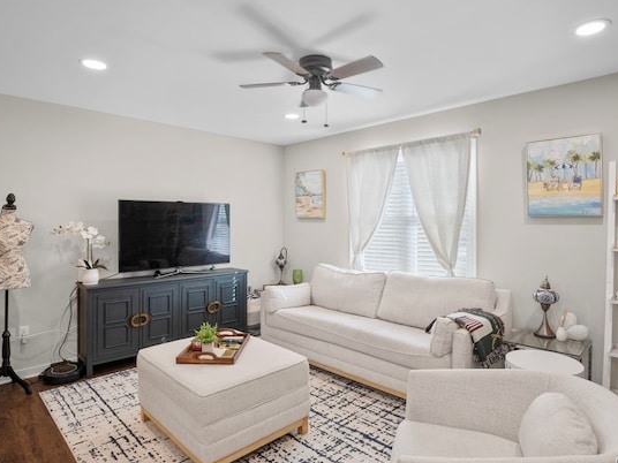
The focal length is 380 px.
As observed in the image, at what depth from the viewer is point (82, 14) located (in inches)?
82.3

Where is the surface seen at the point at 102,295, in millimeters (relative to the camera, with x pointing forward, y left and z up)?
(3545, 1883, -582)

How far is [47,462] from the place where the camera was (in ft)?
7.52

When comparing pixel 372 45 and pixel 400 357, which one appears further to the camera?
pixel 400 357

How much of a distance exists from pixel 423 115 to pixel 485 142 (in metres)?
0.74

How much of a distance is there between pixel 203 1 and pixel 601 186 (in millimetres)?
3018

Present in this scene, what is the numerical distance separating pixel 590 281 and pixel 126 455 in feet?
11.4

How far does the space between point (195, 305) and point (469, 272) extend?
286 cm

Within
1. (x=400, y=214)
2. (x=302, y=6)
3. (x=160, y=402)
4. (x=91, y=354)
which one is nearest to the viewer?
(x=302, y=6)

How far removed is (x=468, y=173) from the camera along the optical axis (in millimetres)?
3607

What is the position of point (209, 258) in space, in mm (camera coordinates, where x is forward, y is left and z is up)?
(4560, 1174, -318)

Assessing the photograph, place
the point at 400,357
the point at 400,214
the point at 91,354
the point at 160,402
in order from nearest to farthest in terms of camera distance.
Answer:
the point at 160,402, the point at 400,357, the point at 91,354, the point at 400,214

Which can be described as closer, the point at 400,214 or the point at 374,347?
the point at 374,347

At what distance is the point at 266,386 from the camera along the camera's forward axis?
2302 mm

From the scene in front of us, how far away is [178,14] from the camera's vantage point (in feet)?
6.82

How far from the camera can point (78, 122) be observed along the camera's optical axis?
12.5 feet

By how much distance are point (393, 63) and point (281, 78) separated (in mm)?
862

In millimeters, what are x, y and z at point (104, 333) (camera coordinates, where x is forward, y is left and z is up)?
(3578, 1879, -937)

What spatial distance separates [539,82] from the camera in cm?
302

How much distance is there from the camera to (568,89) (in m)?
3.02

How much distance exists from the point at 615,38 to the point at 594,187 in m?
1.09

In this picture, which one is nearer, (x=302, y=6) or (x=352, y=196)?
(x=302, y=6)

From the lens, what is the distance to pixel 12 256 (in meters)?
3.11
